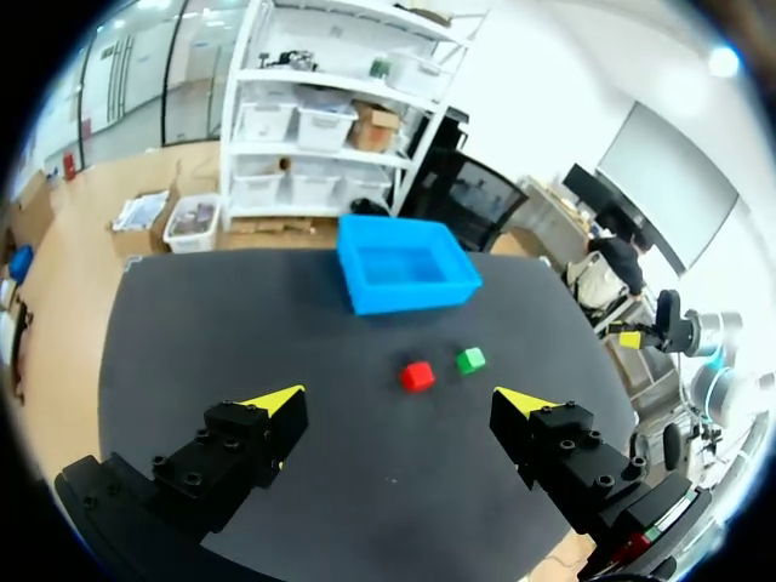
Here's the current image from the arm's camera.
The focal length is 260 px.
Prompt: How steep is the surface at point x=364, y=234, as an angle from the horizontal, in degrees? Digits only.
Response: 86

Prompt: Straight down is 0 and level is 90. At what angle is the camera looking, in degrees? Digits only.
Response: 45

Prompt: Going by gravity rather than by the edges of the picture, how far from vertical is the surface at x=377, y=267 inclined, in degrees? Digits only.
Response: 88

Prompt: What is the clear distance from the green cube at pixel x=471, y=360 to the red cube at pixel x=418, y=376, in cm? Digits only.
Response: 7

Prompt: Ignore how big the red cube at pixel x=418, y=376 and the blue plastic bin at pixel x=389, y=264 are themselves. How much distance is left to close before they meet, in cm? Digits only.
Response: 10

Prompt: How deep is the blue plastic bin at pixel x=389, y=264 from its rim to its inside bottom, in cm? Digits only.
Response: 7

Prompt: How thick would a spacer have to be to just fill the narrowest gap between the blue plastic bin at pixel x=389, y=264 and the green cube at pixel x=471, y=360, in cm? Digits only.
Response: 9

